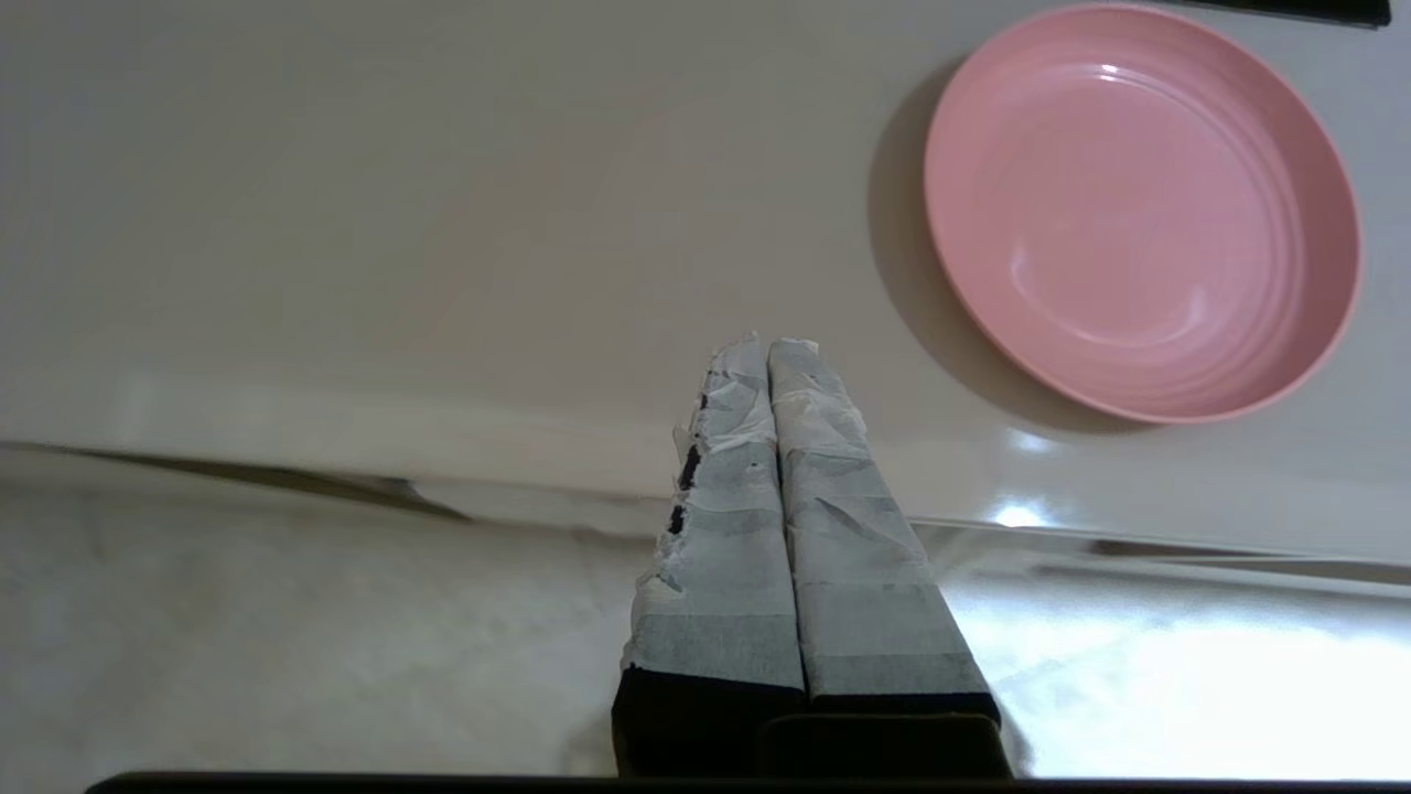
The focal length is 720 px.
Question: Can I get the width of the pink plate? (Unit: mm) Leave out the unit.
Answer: 197

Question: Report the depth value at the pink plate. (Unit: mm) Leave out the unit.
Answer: 337

